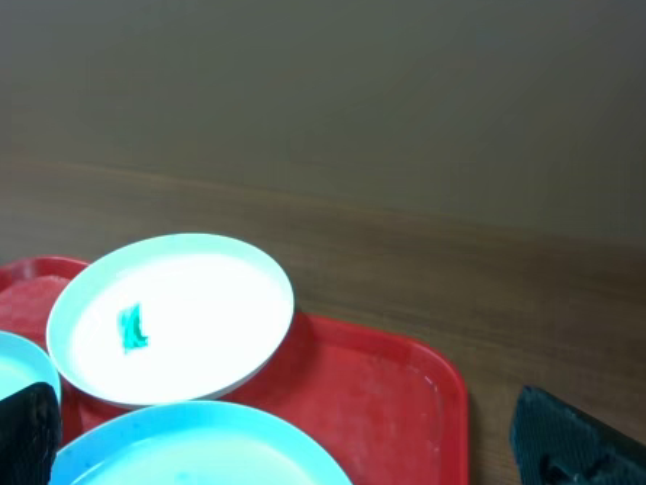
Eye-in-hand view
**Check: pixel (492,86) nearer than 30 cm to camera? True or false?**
False.

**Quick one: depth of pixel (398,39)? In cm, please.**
53.2 cm.

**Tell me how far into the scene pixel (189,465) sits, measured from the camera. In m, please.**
0.269 m.

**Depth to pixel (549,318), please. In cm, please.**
43.8 cm.

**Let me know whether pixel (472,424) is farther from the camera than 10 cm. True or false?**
True.

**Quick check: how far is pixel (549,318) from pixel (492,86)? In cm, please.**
26.1 cm.

